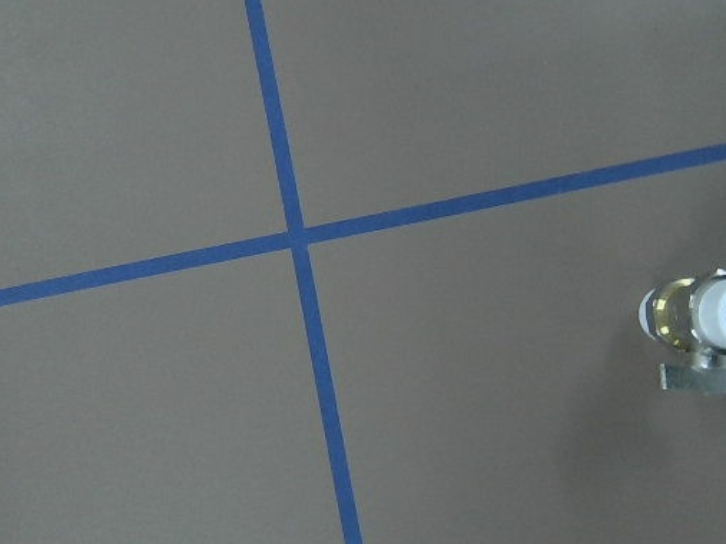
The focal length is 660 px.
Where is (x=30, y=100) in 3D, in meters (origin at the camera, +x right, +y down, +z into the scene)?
(-0.204, -0.105, 0.410)

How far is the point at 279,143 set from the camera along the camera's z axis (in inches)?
15.92

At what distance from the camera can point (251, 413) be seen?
1.300ft

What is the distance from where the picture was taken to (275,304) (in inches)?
15.72

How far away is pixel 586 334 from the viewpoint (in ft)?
1.288

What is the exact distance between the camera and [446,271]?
397 mm

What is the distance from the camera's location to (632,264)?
394 mm

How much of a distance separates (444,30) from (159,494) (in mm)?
327

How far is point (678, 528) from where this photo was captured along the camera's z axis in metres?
0.385

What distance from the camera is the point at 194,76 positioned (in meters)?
0.408

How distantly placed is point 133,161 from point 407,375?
21.0 cm

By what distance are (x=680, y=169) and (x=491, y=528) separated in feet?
0.793

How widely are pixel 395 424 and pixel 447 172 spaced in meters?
0.154

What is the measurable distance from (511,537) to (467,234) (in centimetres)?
18.0

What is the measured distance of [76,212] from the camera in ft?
1.332

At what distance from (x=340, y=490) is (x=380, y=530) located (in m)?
0.033

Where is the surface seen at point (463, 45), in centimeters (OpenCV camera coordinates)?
(6.1, -13.9, 40.4)

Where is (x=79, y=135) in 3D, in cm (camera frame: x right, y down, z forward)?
(-17.3, -8.4, 40.8)
